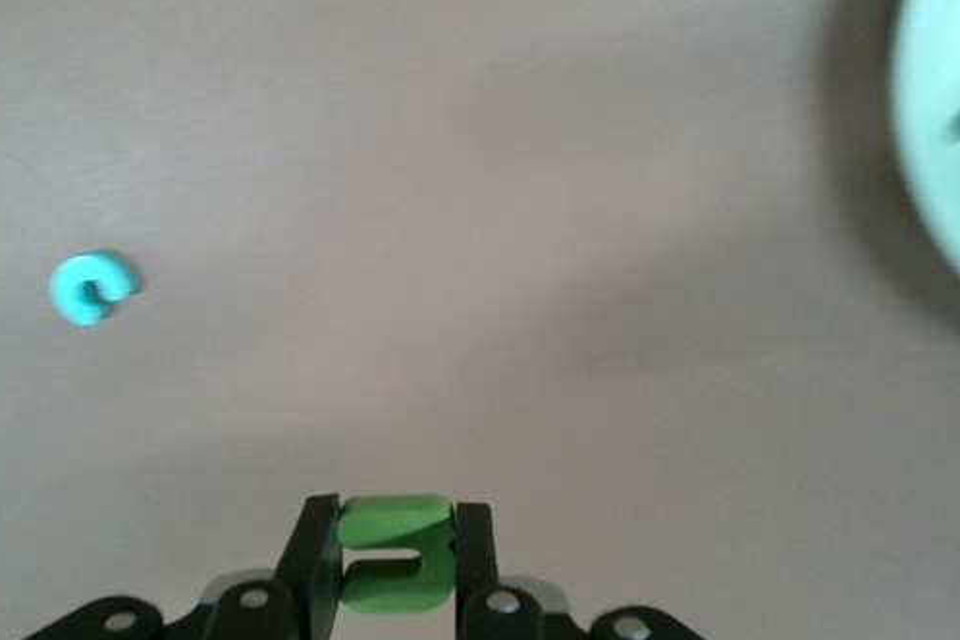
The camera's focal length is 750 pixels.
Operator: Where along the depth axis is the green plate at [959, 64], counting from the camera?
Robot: 0.230 m
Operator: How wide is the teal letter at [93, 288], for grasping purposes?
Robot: 0.029 m
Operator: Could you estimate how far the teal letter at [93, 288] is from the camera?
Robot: 0.259 m
